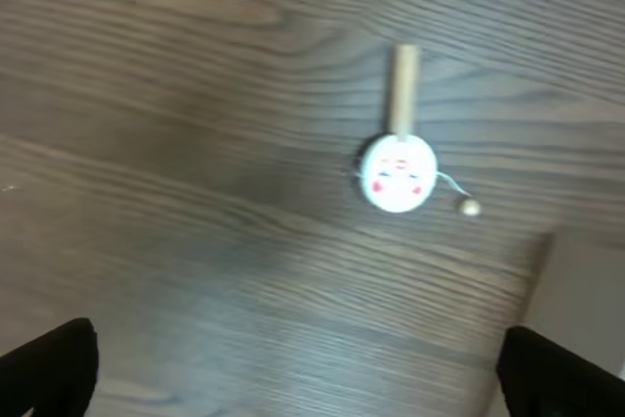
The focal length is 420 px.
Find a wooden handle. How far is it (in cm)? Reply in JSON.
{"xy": [406, 51], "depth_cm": 26.0}
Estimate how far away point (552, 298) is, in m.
0.273
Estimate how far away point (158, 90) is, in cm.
27.4
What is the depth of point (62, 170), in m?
0.285
